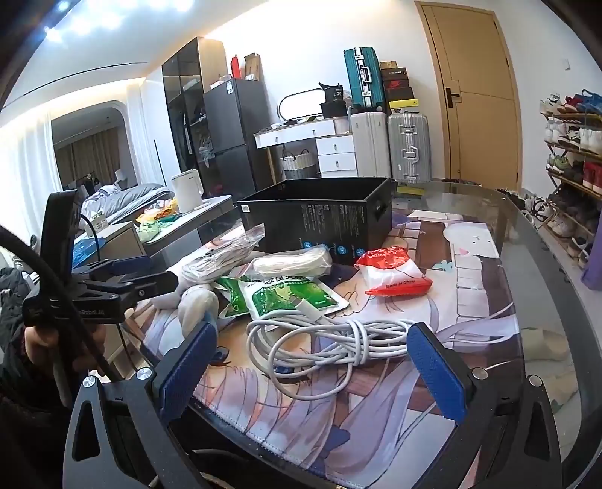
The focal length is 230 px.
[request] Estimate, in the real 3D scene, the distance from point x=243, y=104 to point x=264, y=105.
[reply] 0.33 metres
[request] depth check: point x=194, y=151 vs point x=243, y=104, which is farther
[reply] Point x=194, y=151
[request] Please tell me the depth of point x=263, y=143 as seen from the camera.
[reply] 2.06 metres
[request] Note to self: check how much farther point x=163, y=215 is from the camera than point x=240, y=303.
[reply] 0.95 metres
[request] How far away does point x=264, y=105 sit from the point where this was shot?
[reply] 2.16 metres
